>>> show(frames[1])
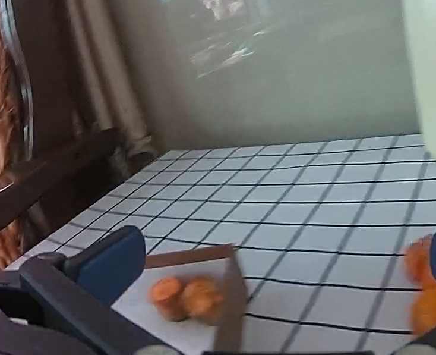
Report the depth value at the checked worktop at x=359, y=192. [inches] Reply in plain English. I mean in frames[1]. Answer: The checked worktop at x=359, y=192 has a depth from the camera of 16.4 inches.
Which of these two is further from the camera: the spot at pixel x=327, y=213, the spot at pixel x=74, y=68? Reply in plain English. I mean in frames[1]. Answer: Comparing how far the spot at pixel x=327, y=213 and the spot at pixel x=74, y=68 are from the camera, the farther is the spot at pixel x=74, y=68.
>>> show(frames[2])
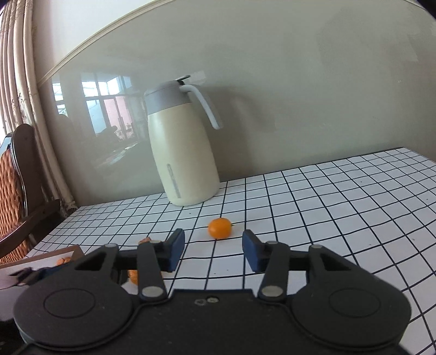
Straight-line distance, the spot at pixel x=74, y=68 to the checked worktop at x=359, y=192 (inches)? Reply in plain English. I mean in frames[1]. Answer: The direct distance between the spot at pixel x=74, y=68 and the checked worktop at x=359, y=192 works out to 21.3 inches.
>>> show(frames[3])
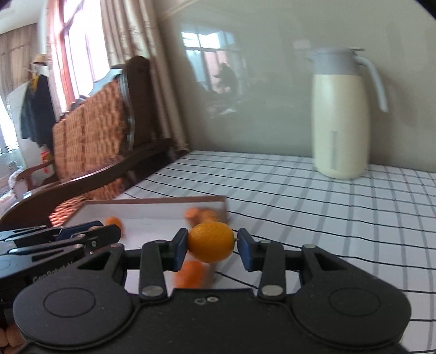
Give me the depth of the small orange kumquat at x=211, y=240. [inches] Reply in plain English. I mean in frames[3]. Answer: The distance between the lens and the small orange kumquat at x=211, y=240 is 4.9 inches.
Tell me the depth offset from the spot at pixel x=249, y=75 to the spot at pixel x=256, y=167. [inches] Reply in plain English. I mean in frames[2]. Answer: Seen from the camera, the spot at pixel x=256, y=167 lies further off than the spot at pixel x=249, y=75 by about 3.4 inches.
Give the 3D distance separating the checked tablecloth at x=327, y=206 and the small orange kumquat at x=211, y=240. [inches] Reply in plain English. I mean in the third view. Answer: The checked tablecloth at x=327, y=206 and the small orange kumquat at x=211, y=240 sit about 10.5 inches from each other.
